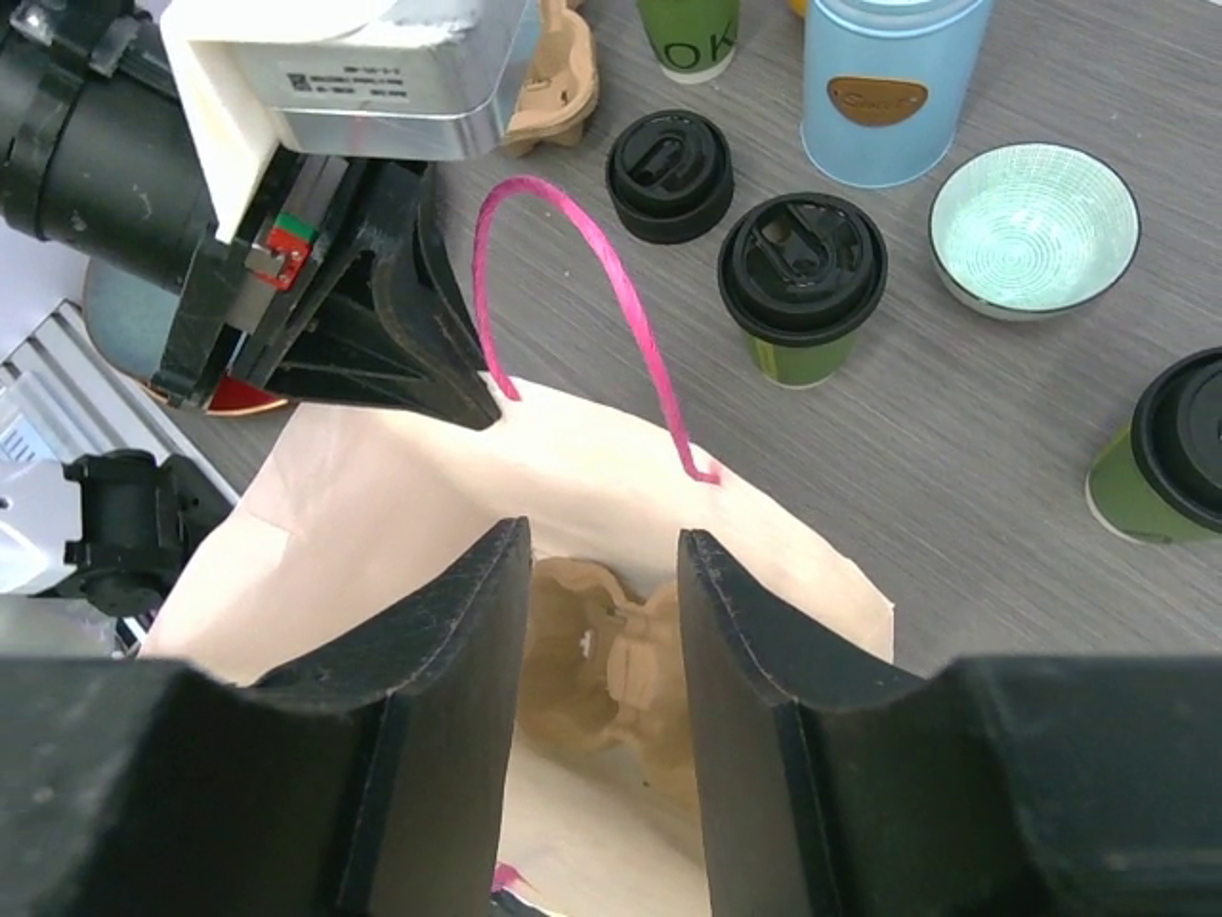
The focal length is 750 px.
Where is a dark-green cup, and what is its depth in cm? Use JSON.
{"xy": [1156, 482], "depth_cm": 33.5}
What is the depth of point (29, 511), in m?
0.390
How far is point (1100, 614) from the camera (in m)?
0.419
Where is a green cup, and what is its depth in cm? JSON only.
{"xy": [694, 33], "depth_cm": 52.4}
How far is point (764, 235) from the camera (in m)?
0.401
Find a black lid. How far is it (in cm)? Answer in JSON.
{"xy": [669, 163], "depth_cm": 51.3}
